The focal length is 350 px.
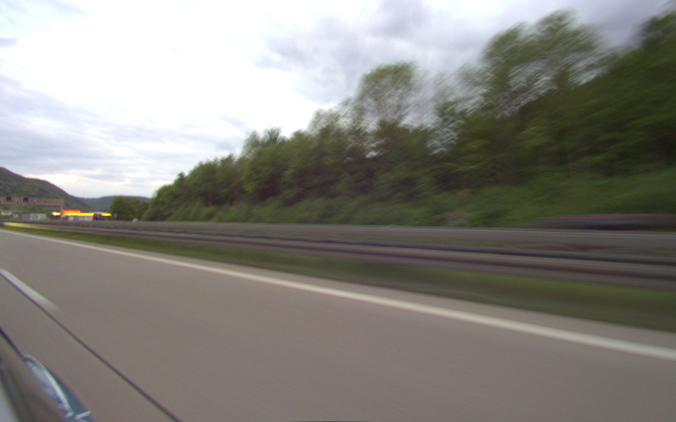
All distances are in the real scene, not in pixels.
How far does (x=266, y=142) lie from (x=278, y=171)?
59.1 feet

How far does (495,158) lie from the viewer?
38.0 metres

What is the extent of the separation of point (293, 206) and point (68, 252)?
136ft

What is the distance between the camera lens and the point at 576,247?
25.2 ft

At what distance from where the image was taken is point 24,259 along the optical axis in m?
12.4

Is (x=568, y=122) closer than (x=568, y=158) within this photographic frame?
Yes

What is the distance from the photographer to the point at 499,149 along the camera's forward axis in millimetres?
39744

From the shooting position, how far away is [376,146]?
148 feet

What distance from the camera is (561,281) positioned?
19.8 ft

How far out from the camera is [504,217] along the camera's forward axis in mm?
31724

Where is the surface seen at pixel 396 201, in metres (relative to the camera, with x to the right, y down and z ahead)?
(7.44, -0.99, 41.08)

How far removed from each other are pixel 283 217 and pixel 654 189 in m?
39.5

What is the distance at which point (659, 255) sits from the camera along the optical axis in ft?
21.7

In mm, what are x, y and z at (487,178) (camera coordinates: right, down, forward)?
(17952, -3496, 40766)

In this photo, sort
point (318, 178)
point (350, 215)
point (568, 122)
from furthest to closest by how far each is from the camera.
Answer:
point (318, 178) > point (350, 215) > point (568, 122)

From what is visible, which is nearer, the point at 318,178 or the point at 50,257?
the point at 50,257

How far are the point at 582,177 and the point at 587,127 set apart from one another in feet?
16.8

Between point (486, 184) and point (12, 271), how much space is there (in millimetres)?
40869

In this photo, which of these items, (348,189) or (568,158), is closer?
(568,158)

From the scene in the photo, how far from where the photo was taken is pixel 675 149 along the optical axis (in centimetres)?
3382

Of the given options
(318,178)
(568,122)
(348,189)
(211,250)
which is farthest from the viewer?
(318,178)

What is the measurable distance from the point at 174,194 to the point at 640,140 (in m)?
79.6

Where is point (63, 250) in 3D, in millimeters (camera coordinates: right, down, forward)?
(-12174, 1775, 15874)
